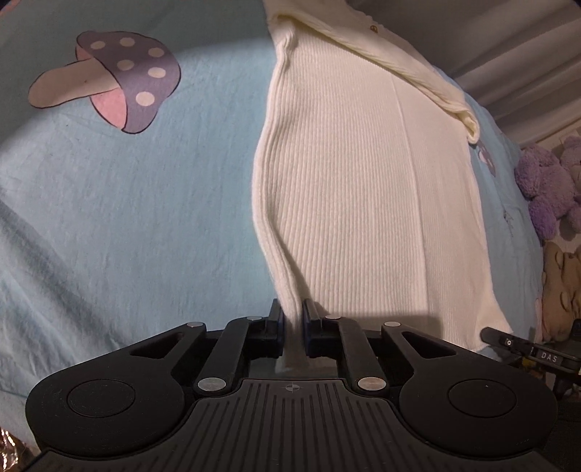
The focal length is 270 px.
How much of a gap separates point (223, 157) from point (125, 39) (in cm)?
16.9

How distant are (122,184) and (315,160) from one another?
0.145m

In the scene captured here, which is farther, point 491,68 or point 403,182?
point 491,68

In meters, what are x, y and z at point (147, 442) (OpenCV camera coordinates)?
(-0.029, 0.041, 0.037)

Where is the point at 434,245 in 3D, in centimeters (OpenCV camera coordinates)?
(14.7, 0.5, 25.5)

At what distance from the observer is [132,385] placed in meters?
0.054

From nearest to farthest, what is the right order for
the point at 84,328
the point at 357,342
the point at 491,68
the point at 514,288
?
the point at 357,342 → the point at 84,328 → the point at 514,288 → the point at 491,68

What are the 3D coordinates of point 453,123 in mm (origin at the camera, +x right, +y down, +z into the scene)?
(279, -203, 379)

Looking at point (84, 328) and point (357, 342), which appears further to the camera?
point (84, 328)

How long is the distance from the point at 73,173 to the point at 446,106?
1.673 feet

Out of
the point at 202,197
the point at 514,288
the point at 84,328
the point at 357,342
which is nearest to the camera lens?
the point at 357,342

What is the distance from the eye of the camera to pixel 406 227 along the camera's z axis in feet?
0.787

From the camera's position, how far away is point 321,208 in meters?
0.202

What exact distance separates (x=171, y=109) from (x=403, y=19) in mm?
607

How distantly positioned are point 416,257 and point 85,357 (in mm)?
269

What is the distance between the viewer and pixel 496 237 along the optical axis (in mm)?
361

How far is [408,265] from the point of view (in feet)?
0.748

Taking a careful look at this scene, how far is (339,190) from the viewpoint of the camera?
0.702ft

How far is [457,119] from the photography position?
1.289ft

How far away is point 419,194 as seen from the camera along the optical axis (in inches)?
10.43

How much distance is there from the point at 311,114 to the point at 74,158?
195 mm

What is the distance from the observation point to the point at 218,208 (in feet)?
0.568

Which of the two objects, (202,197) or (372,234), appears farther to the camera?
(372,234)
